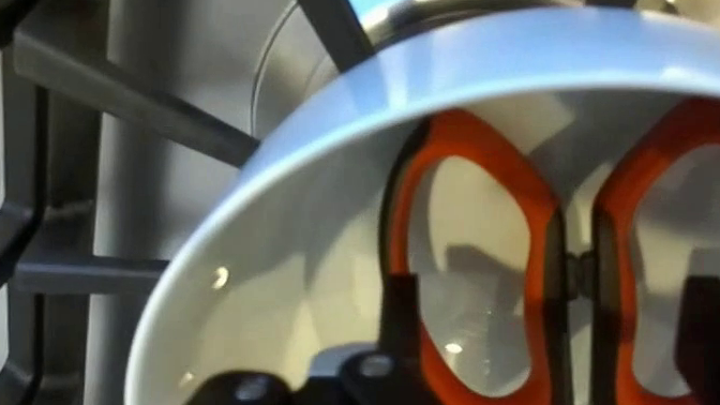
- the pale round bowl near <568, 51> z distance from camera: 120 millimeters.
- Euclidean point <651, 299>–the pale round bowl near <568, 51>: 98 millimeters.
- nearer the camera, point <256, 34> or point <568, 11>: Point <568, 11>.
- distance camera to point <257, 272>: 177 millimeters.
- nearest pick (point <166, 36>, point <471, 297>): Point <471, 297>.
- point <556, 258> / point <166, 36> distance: 164 millimeters.
